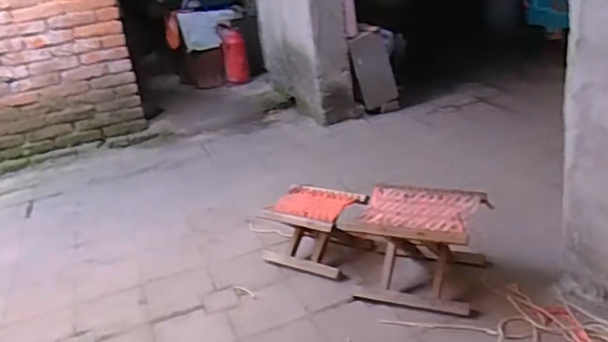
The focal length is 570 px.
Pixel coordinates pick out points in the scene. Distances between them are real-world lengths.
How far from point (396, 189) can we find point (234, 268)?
0.596 meters

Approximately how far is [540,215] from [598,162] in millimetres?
689

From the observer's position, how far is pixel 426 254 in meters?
1.636

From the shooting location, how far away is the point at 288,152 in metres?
2.762

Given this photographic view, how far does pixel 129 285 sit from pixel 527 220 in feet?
4.380

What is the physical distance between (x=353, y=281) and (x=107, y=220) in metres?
1.176

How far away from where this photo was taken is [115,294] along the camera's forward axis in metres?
1.834

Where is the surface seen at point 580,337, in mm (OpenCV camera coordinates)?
(664, 401, 1371)

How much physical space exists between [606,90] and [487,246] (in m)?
0.719

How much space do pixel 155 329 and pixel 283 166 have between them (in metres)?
1.149

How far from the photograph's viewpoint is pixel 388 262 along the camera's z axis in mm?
1633

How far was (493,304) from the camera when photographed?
1.511 m

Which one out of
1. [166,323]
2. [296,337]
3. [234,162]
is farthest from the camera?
[234,162]

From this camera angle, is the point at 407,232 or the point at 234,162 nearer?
the point at 407,232

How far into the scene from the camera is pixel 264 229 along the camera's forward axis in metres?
2.076

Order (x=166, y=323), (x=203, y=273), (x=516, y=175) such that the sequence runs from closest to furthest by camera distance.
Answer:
1. (x=166, y=323)
2. (x=203, y=273)
3. (x=516, y=175)

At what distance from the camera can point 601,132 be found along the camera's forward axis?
1.244 metres

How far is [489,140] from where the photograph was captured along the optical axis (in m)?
2.699

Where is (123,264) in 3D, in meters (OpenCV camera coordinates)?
(-0.630, 0.326, 1.985)

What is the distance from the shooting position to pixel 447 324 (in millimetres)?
1467

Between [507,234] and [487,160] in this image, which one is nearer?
[507,234]

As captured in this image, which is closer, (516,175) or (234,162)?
(516,175)

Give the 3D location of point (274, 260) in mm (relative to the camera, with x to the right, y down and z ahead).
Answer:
(-96, 294, 1866)
